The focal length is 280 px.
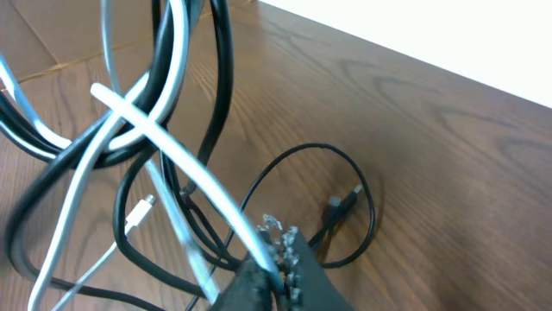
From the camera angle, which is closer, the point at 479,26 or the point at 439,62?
the point at 479,26

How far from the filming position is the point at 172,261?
29.6 cm

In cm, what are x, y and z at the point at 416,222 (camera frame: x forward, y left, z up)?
(28.6, -14.6, -7.0)

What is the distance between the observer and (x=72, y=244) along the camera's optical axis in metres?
0.33

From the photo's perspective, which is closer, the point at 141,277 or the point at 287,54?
the point at 141,277

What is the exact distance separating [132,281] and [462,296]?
0.31 meters

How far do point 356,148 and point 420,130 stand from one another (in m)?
0.09

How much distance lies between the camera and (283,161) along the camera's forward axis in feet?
1.23

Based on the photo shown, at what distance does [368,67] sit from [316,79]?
0.326 ft

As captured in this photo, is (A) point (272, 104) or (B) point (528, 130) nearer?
(B) point (528, 130)

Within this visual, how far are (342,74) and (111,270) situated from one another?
17.71 inches

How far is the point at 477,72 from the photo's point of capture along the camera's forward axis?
429 millimetres

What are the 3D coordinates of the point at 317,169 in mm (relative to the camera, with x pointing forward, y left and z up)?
(355, -56, -20)

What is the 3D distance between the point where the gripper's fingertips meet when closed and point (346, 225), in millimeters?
218

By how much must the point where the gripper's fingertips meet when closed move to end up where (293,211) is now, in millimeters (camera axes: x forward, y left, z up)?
(222, -23, -30)

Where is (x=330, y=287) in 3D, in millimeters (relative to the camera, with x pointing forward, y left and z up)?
(61, -13, -29)

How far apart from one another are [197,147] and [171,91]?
349 millimetres

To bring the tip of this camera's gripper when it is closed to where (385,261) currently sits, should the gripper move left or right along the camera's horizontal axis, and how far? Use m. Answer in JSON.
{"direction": "right", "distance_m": 0.106}

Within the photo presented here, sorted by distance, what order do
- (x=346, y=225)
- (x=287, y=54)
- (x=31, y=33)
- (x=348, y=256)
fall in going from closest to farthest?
(x=348, y=256)
(x=346, y=225)
(x=287, y=54)
(x=31, y=33)

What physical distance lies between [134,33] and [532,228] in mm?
907

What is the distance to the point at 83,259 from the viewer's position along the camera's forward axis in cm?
31.4

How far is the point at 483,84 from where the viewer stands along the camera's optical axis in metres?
0.42

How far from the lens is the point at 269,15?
76.9cm

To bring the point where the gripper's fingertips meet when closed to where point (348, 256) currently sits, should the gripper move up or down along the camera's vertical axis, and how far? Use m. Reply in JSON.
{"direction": "down", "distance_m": 0.065}

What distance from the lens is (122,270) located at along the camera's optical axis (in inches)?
11.70

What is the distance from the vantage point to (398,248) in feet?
0.88

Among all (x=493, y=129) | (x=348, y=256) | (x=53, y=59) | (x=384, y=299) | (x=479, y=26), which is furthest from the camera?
(x=53, y=59)
